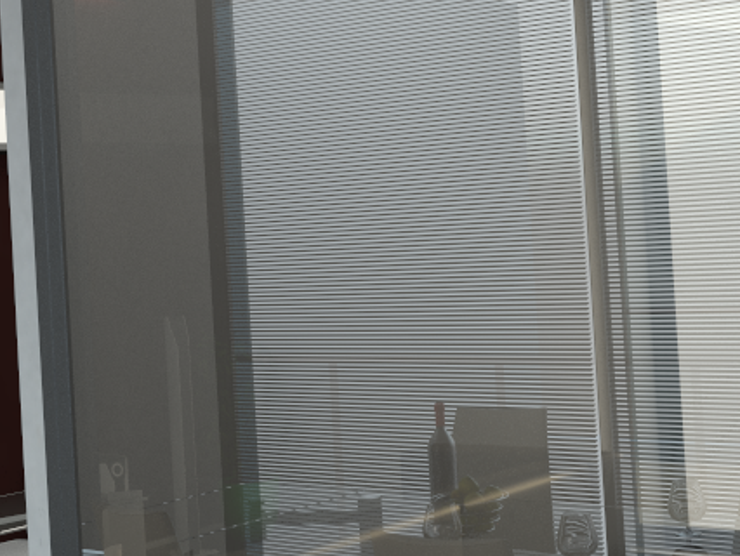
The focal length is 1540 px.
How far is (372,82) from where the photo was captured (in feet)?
6.01

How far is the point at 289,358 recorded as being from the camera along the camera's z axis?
1.95m

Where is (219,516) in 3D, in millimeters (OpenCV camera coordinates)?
(-191, 307, 2052)

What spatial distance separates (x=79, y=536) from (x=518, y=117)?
0.95 meters

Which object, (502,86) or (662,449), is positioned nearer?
(662,449)

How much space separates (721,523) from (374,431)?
0.47 metres

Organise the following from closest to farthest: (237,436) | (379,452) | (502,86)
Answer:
(502,86) → (379,452) → (237,436)

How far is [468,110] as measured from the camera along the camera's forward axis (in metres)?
1.74

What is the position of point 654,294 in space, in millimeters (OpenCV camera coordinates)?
(297, 18, 1596)

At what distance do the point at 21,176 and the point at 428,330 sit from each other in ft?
2.51

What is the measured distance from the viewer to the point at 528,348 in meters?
1.71

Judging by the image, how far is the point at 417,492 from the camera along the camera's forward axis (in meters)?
1.83

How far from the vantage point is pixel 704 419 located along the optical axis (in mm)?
1566

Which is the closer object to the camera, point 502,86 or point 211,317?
point 502,86

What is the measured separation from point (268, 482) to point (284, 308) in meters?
0.22

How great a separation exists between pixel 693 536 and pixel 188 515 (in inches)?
30.0

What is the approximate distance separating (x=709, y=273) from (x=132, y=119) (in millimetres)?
897

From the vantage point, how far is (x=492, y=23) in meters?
1.71

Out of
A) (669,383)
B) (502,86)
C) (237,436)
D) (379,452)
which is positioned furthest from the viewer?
(237,436)

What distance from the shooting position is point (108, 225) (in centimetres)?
216

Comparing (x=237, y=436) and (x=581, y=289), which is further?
(x=237, y=436)

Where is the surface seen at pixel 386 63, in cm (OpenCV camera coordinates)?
(2, -25, 182)

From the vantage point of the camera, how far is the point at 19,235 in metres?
2.28
